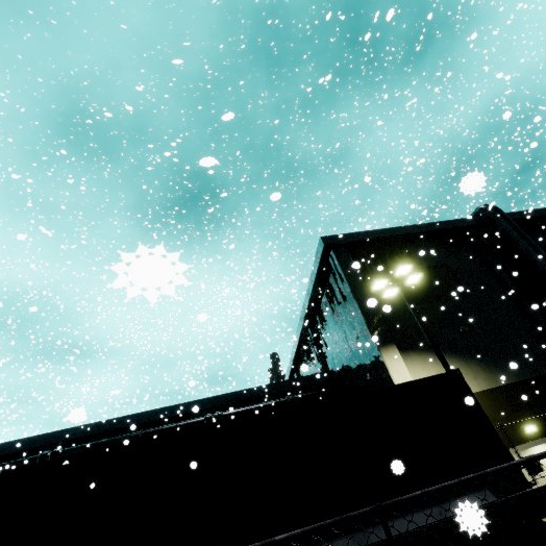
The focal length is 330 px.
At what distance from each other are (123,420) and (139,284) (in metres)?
26.4

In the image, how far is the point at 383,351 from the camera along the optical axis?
56.0ft

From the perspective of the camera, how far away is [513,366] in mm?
7151

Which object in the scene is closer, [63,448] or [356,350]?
[356,350]

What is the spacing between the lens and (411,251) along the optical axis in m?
22.3

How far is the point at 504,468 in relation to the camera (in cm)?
245

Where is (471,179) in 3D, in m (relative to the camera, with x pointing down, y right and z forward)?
(-0.54, 1.14, 1.88)

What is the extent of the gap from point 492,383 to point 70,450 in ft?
81.0

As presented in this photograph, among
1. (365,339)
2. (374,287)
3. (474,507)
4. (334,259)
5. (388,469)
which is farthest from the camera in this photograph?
(334,259)

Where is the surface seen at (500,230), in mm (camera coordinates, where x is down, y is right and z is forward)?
(-2873, 15447, 22271)

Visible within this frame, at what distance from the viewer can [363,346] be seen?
2008 centimetres

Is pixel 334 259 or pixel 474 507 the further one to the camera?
pixel 334 259

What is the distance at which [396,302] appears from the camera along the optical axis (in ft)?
64.3

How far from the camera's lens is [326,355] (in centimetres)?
2706

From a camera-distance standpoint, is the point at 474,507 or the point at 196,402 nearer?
the point at 474,507

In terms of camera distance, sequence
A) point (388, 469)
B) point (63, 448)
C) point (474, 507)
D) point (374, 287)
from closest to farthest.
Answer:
point (474, 507) < point (388, 469) < point (374, 287) < point (63, 448)

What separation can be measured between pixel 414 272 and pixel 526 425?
878cm

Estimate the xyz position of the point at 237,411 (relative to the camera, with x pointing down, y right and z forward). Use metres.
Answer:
(9.50, -2.45, 23.43)

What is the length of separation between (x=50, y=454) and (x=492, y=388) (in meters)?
25.6

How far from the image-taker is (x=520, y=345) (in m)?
18.4

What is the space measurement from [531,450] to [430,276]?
9.95 m

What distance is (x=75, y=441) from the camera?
74.9 ft

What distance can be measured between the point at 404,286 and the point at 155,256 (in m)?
21.5
